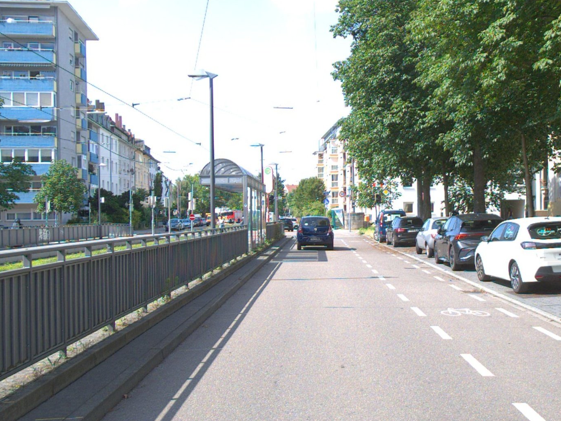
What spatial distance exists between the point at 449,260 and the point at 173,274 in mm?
11181

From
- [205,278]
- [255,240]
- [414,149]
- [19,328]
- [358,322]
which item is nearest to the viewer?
[19,328]

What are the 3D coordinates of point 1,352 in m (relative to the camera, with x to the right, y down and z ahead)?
(-1.96, 0.96, 4.80)

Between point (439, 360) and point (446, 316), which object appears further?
point (446, 316)

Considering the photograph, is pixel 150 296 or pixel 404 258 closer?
pixel 150 296

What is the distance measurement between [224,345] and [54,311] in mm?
2602

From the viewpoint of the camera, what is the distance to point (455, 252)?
18.5 m

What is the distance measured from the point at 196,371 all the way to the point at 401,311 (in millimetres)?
4852

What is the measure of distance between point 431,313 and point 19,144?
65.5m

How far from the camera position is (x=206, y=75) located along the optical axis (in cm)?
1581

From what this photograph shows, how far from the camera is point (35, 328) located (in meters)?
5.34

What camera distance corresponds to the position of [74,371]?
5.72 meters

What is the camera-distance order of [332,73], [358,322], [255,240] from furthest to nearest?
[332,73] → [255,240] → [358,322]

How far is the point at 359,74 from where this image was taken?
96.3 ft

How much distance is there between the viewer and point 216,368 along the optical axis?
6.91 m

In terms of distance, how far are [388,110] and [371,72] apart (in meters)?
1.83

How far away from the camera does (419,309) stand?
36.4 feet

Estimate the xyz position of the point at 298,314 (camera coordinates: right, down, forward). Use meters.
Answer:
(0.28, 1.57, 10.49)

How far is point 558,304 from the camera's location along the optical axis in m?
11.1

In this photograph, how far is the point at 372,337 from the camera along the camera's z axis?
8.43 metres

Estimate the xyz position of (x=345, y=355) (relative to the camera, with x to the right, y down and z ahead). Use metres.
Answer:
(0.73, 1.54, 7.31)

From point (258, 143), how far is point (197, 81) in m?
15.4

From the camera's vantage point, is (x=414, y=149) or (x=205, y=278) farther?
(x=414, y=149)
